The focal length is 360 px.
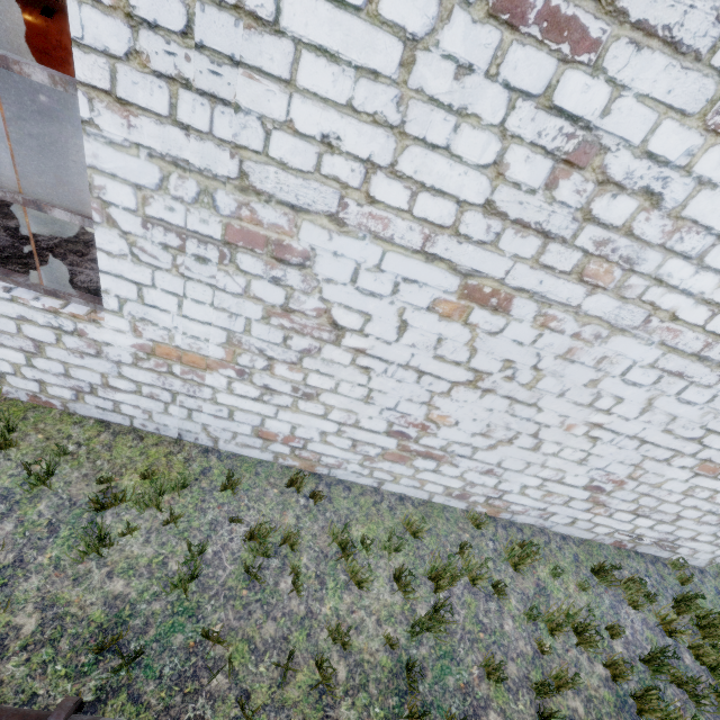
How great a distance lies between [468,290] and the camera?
3.44 metres

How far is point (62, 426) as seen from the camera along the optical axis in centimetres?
469

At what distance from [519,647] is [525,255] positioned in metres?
4.83

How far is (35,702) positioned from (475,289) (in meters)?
5.18

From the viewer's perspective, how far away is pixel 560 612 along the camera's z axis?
16.7 ft

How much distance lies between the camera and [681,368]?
388 centimetres

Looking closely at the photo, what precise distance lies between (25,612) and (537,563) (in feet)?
20.8

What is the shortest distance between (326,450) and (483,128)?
13.4 ft

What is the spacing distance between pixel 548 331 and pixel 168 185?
3.76 metres

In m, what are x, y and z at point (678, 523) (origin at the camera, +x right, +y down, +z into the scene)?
(5.16, 2.65, 5.82)

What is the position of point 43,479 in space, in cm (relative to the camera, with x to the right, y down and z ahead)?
(-362, 137, 412)

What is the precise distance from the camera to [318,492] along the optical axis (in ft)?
16.4

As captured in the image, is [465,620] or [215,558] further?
[465,620]

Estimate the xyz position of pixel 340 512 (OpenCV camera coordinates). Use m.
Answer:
(-0.28, 2.17, 5.11)

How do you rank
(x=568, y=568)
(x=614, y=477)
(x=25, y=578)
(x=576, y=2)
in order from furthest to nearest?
(x=568, y=568) > (x=614, y=477) > (x=25, y=578) > (x=576, y=2)

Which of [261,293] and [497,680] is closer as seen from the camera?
[261,293]

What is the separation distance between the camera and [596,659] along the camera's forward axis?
4.80m

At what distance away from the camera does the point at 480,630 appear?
4.58 m

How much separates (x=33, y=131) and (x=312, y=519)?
10.4 meters

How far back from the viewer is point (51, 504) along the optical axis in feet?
13.2

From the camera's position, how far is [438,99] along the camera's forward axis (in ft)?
8.30

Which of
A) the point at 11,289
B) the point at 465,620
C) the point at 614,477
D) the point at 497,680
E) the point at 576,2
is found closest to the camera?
the point at 576,2
